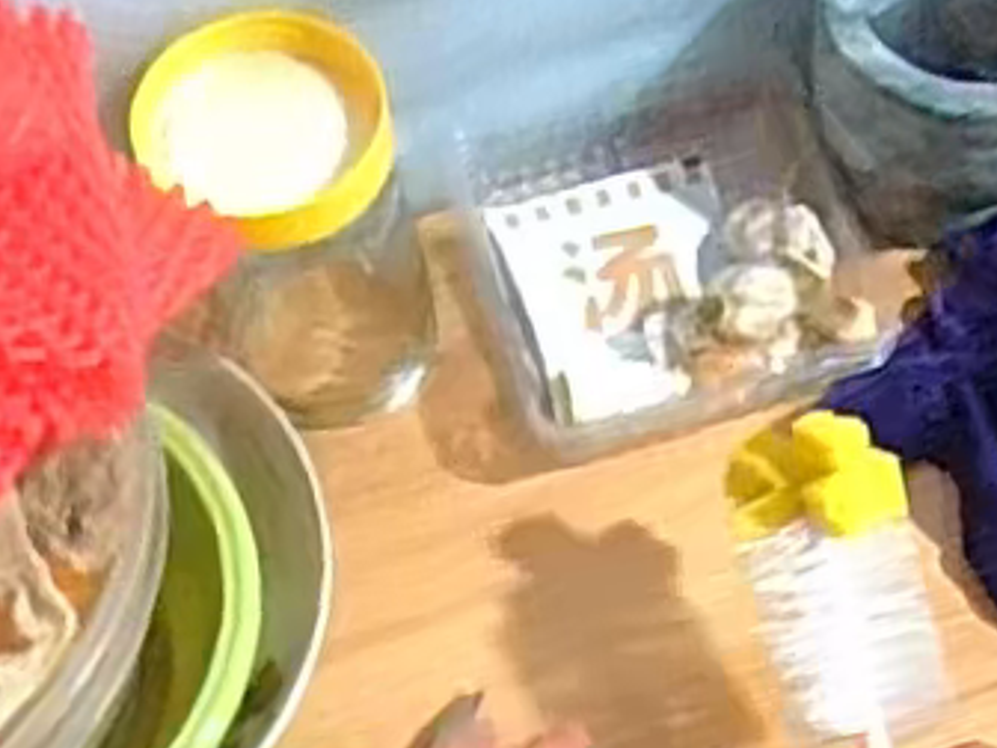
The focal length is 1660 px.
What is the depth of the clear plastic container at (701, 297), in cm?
62.6
